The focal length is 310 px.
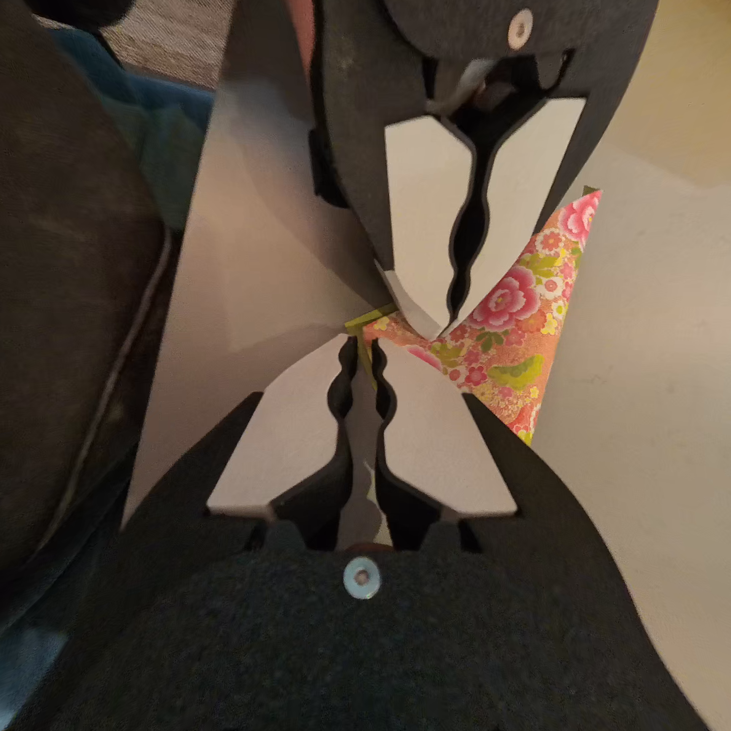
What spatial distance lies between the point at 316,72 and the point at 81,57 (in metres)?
0.270

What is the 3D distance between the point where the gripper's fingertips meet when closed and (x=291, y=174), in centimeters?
8.8

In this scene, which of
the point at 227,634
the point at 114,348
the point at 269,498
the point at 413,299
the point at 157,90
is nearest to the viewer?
the point at 227,634

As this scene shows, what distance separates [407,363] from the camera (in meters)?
0.107

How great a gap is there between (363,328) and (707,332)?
0.216 meters

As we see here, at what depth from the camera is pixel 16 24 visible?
0.125 metres

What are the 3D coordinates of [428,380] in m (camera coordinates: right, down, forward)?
(0.020, 0.005, 0.099)

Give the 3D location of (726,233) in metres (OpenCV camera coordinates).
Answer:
(0.229, -0.084, 0.194)

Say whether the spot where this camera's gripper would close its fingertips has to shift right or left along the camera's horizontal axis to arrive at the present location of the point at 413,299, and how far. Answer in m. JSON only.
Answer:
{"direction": "right", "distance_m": 0.019}

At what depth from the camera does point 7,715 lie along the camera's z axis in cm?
19.7

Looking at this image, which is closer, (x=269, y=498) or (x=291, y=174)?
(x=269, y=498)

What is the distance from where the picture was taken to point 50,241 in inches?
5.27

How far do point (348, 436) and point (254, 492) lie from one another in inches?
3.30

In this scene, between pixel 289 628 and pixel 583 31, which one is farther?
pixel 583 31

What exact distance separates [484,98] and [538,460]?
0.371 ft

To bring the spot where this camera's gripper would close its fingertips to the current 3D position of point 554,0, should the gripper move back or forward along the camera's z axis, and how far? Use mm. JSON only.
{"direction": "back", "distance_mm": 76}

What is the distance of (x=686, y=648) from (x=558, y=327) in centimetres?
21.3

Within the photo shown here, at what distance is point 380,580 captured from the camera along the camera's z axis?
0.049m

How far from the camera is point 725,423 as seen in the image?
0.623 ft

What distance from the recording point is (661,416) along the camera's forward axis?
181mm

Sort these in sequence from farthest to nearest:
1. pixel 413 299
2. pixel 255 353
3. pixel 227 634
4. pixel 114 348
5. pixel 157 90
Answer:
1. pixel 157 90
2. pixel 114 348
3. pixel 255 353
4. pixel 413 299
5. pixel 227 634

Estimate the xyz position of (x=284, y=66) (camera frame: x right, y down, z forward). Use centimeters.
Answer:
(-3.9, -14.3, 14.7)

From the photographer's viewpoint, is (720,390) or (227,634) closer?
(227,634)

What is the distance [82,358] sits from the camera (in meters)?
0.147

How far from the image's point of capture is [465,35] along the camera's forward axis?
6.6 cm

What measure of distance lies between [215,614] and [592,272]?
0.722ft

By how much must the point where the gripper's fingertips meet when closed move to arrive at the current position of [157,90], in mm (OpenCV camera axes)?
(-154, -194, 85)
